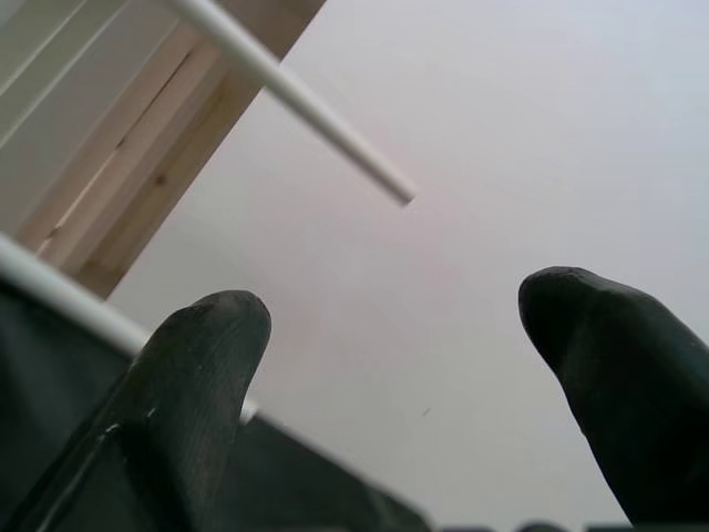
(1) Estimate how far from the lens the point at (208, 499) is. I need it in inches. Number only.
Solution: 2.9
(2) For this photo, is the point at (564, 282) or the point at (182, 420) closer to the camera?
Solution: point at (182, 420)
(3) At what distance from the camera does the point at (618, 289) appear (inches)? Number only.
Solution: 3.1
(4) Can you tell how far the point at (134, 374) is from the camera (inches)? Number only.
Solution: 2.6
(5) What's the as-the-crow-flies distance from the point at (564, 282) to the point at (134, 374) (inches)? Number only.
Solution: 3.1
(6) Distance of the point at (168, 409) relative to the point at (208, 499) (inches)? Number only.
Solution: 0.9
